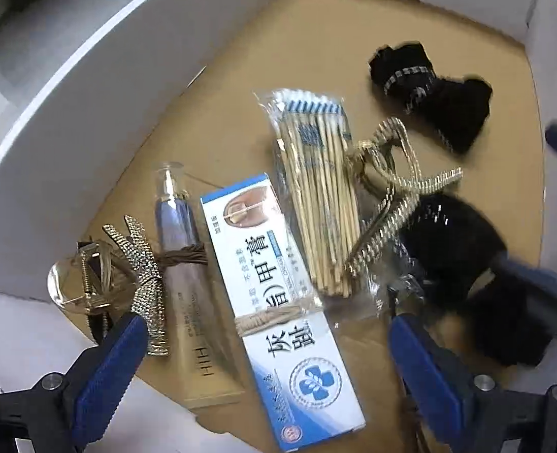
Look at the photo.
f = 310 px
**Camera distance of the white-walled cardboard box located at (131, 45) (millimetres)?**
About 185 millimetres.

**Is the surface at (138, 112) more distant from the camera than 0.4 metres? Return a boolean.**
False

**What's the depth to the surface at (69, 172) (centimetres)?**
About 18.5 centimetres.

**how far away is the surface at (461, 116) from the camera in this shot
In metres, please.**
About 0.167 metres.

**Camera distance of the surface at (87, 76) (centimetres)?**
About 16.6 centimetres.

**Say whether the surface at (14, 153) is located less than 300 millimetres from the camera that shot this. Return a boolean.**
True

